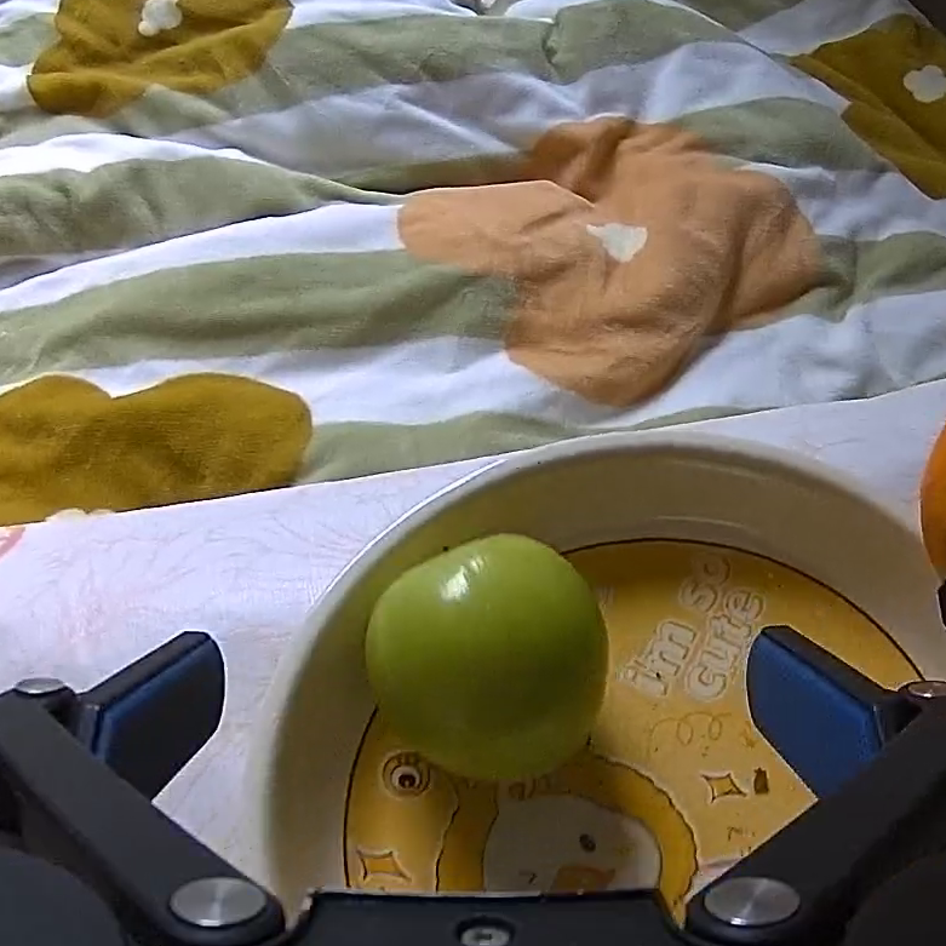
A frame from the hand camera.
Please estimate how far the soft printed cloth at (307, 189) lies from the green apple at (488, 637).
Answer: 51.8 cm
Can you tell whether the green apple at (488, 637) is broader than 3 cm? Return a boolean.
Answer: true
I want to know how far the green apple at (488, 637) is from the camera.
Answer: 18.9 cm
